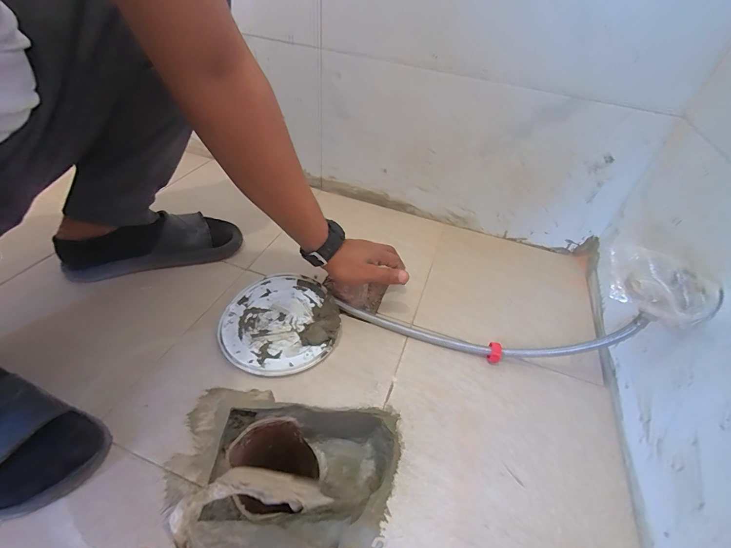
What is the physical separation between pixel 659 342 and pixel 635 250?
133 mm

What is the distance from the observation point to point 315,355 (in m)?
0.474

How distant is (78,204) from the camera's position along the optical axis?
1.606 feet

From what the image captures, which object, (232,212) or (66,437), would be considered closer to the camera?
(66,437)

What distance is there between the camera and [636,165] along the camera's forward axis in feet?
1.806

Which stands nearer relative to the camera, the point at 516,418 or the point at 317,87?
the point at 516,418

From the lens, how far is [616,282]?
1.155ft

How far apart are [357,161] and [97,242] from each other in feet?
1.625

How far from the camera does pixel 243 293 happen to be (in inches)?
21.15

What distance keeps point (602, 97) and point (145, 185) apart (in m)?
0.690

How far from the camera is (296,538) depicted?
327mm

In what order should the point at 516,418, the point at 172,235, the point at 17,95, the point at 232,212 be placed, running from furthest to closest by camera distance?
the point at 232,212, the point at 172,235, the point at 516,418, the point at 17,95

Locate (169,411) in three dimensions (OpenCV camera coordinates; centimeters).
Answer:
(-23.2, 16.3, 40.1)

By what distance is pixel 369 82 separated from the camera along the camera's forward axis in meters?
0.633

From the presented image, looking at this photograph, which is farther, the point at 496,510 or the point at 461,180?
the point at 461,180

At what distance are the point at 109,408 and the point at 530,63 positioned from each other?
94.9 centimetres

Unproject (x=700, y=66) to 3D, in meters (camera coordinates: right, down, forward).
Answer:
(0.301, -0.186, 0.304)

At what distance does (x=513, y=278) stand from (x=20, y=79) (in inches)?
27.55

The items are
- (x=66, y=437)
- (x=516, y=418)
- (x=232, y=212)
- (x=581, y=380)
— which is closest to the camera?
(x=66, y=437)

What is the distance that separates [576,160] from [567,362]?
34.6 cm

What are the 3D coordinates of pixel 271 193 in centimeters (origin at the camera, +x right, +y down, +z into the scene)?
(-11.4, -9.8, 41.2)

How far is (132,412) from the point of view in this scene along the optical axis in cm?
39.7

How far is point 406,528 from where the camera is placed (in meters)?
0.337
